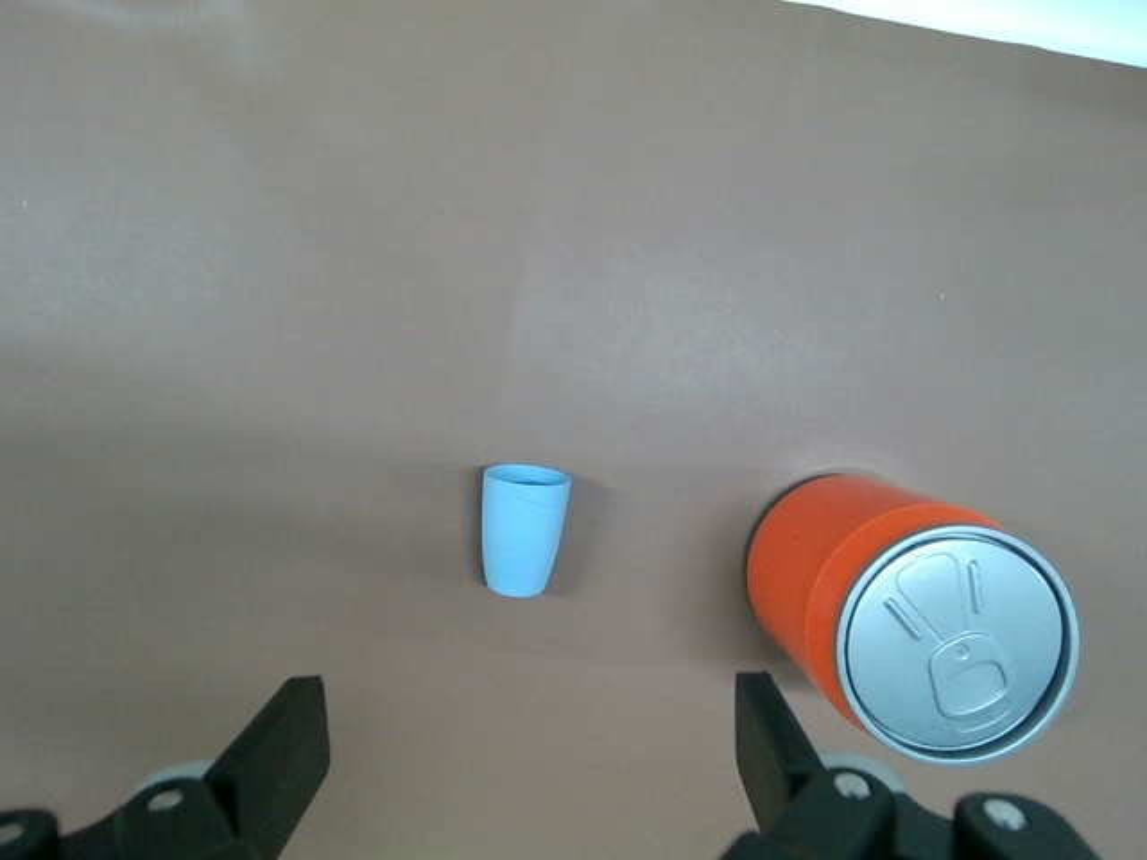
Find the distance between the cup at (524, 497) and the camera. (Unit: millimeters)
583mm.
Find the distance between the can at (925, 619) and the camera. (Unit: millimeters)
456mm.
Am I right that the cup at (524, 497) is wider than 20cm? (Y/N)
N.
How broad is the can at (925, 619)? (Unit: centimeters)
16.3cm.
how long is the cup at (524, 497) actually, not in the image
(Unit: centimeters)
12.2cm.
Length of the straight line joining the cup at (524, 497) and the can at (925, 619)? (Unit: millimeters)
311mm.
